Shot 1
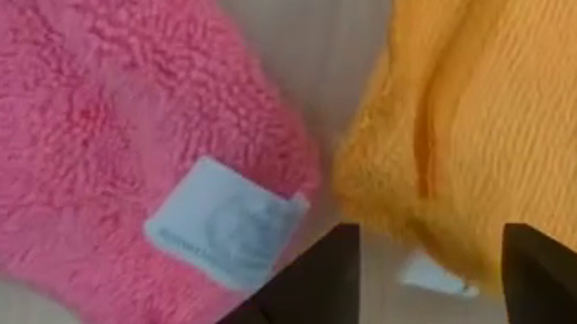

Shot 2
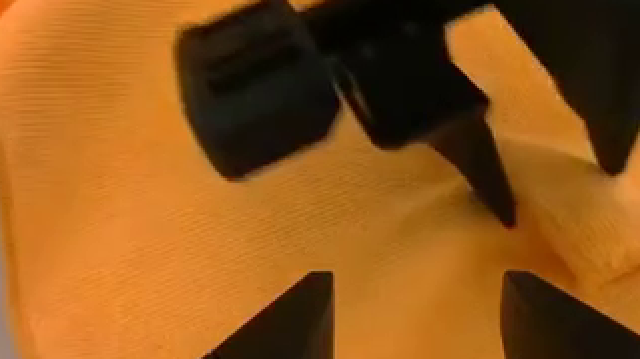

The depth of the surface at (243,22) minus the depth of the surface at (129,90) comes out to -8.3 centimeters.
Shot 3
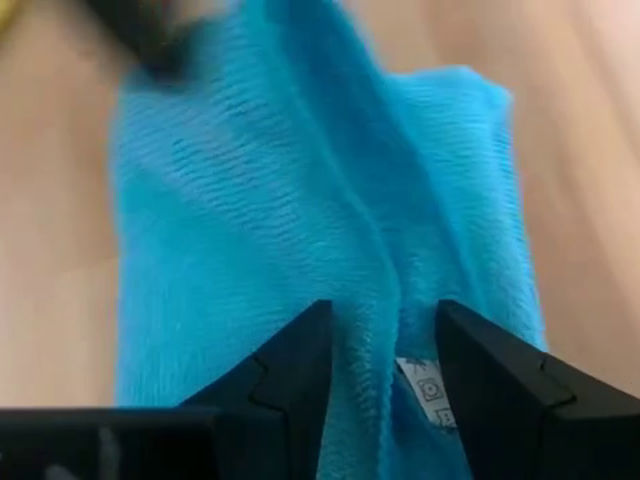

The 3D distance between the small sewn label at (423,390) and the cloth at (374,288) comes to 2.9 centimeters.
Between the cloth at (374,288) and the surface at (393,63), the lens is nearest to the cloth at (374,288).
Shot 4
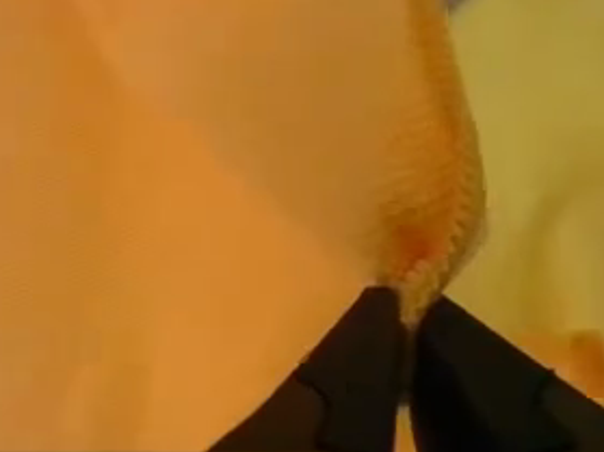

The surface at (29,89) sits 24.2 centimeters from the camera.
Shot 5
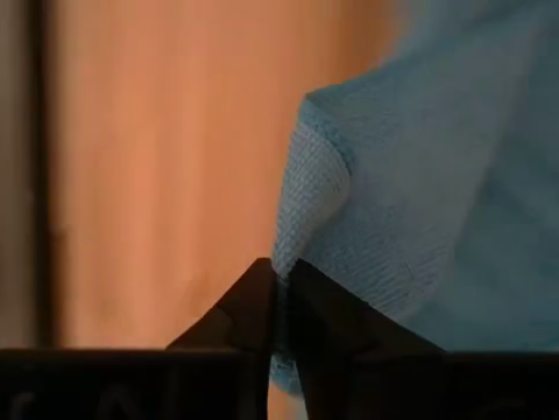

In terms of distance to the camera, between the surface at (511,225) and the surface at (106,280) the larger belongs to the surface at (106,280).
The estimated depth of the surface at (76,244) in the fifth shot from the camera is 32.0 centimeters.
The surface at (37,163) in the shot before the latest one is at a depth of 24.4 centimeters.
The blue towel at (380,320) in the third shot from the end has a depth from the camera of 11.2 centimeters.
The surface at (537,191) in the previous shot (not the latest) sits 23.4 centimeters from the camera.
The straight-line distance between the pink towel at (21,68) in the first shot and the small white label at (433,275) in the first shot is 10.0 centimeters.
